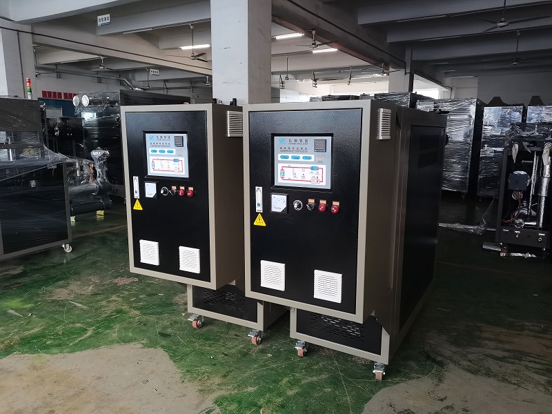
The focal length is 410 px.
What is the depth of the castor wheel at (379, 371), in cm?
213.6
